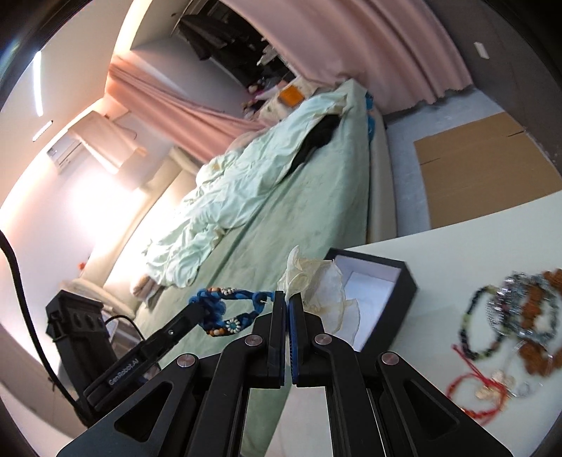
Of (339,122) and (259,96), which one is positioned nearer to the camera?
(339,122)

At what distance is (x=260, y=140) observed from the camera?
110.6cm

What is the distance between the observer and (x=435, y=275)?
191 mm

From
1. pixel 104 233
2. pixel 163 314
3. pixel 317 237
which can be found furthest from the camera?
pixel 104 233

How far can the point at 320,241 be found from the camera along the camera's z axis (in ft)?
1.252

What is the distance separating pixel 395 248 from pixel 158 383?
273 millimetres

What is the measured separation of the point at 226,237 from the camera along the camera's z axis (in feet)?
2.596

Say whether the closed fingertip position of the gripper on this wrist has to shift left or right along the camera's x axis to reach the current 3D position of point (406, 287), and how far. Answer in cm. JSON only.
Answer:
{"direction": "right", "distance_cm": 11.5}

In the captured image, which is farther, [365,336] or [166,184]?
[166,184]

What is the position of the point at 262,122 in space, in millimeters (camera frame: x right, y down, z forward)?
(-183, -1001, 1621)

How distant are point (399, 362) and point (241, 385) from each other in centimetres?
5.4

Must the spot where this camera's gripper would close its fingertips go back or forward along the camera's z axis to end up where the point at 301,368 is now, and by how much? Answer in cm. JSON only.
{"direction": "back", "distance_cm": 6.3}

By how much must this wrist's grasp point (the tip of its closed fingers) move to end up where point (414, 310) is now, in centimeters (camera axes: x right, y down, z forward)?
(13.4, 3.5, 5.9)

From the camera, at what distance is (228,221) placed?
0.755 metres

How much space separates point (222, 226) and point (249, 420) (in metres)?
0.669

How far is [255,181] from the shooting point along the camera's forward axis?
72.6 cm

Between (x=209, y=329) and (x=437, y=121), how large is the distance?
145.7 centimetres

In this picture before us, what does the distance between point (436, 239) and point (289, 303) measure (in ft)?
0.677

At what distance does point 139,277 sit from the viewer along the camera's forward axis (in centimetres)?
113.7

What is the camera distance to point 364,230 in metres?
0.462

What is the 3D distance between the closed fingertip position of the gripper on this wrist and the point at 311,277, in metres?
0.022

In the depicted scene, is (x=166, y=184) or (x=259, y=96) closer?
(x=259, y=96)

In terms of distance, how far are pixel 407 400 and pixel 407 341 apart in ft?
0.540

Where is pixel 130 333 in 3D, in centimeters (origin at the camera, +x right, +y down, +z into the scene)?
(-129.5, 77.4, 136.2)

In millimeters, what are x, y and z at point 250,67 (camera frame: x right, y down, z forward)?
(-325, -1658, 1549)

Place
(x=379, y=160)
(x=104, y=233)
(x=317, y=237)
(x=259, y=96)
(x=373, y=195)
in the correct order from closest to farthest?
(x=317, y=237) → (x=373, y=195) → (x=379, y=160) → (x=104, y=233) → (x=259, y=96)

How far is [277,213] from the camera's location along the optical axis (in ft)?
1.874
